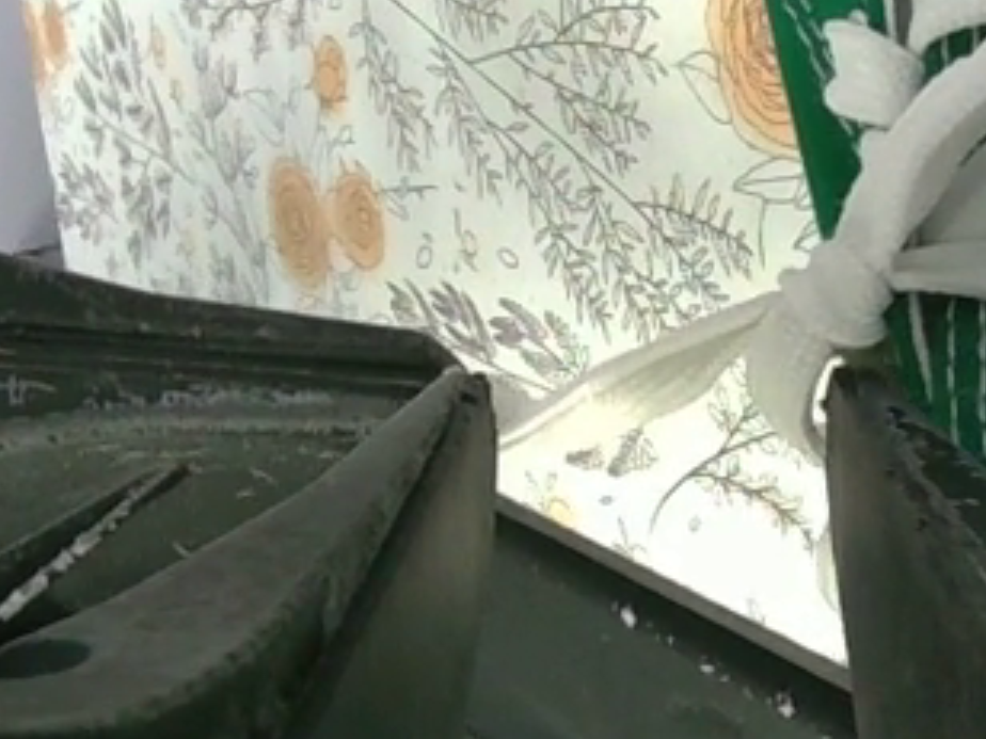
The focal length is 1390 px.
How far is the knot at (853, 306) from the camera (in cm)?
13.6
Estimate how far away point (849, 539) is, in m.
0.12
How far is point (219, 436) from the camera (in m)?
0.17
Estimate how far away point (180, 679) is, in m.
0.07
